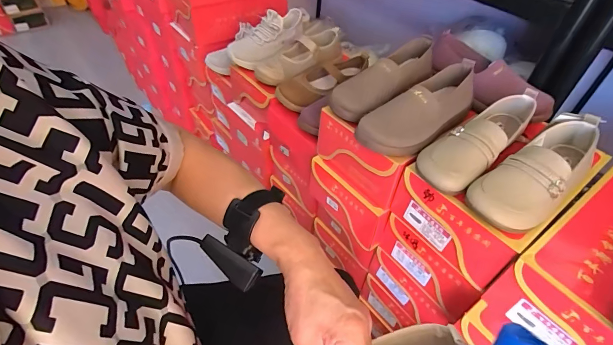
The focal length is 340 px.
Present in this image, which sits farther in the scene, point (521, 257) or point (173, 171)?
point (521, 257)

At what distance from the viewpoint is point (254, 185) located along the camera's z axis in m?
0.36

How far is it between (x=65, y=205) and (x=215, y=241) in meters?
0.17

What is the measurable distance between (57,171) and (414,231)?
0.50m

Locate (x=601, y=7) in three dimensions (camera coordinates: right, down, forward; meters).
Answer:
(0.452, -0.252, 0.520)

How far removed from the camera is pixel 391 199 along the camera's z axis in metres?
0.59

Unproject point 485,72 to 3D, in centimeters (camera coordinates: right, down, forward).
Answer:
(31.7, -17.6, 60.2)

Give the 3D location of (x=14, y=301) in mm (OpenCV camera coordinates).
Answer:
(-144, 63, 167)

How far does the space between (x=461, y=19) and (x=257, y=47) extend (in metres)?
0.55

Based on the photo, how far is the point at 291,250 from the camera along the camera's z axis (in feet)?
1.04

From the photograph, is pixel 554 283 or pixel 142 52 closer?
pixel 554 283

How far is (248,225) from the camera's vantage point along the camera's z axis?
342mm

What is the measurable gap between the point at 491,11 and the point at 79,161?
3.132 feet

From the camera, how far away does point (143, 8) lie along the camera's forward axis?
120.4cm

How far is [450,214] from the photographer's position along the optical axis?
0.49m

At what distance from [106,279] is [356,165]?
17.66 inches

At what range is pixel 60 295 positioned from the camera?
185mm

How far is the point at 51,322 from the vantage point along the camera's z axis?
0.585 ft

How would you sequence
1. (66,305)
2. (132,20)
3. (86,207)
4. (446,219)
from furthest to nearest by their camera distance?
(132,20), (446,219), (86,207), (66,305)

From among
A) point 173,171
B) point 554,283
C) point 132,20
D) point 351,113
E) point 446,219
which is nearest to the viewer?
point 173,171

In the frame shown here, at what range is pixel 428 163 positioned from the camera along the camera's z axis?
0.48m

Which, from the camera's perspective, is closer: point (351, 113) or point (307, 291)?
point (307, 291)

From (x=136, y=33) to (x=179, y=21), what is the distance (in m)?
0.46
